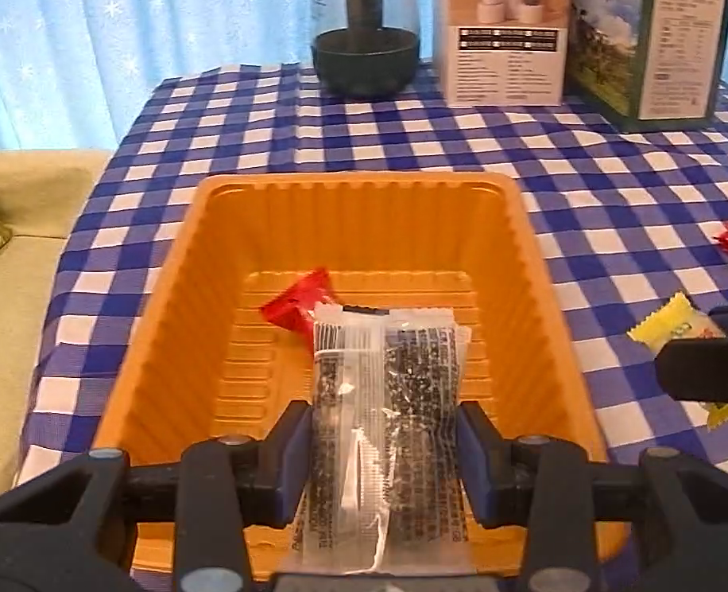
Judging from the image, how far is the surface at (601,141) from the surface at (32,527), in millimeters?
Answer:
587 millimeters
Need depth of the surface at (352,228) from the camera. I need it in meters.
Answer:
0.396 meters
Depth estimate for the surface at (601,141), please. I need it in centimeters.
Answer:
54.7 centimeters
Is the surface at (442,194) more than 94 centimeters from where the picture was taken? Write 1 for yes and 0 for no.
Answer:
0
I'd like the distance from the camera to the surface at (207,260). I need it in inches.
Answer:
13.9 inches
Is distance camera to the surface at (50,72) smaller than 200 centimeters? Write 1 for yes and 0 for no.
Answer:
1
